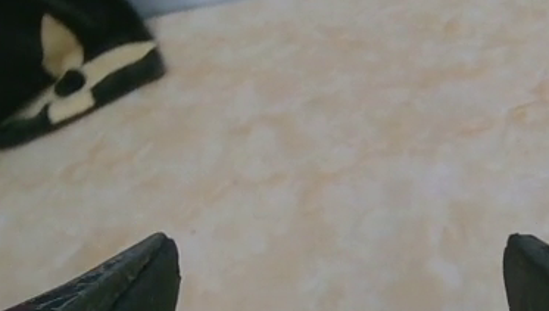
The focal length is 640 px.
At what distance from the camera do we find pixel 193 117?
523 mm

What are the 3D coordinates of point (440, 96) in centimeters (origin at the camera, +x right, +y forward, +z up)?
(12.0, 44.9, 4.3)

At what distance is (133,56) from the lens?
1.912 feet

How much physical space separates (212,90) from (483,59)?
0.719 feet

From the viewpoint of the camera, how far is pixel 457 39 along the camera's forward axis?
477 mm

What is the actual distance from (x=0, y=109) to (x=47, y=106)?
0.122 ft

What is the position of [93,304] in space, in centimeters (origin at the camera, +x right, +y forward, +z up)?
(-2.8, 10.5, -2.3)

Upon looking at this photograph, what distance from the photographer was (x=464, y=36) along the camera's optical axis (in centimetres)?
47.6

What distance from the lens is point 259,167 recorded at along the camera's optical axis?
18.40 inches

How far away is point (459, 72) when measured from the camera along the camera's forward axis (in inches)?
17.97

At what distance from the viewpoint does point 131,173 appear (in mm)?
509

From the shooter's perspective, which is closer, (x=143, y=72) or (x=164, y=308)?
(x=164, y=308)

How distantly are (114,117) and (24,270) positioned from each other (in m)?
0.14

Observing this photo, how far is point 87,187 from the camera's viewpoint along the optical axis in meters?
0.52

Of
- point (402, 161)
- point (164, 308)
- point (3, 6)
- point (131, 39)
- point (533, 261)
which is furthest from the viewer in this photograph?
point (131, 39)

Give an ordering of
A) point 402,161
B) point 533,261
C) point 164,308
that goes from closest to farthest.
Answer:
point 533,261 < point 164,308 < point 402,161

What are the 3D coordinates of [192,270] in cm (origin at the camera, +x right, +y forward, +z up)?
(-5.3, 43.4, -7.6)

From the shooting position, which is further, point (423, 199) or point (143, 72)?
point (143, 72)

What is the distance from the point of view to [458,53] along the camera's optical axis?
0.47 meters

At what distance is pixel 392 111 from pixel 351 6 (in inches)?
5.04

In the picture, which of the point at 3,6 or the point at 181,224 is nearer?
the point at 181,224

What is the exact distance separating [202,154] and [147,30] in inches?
6.87

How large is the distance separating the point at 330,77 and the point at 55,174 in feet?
0.77
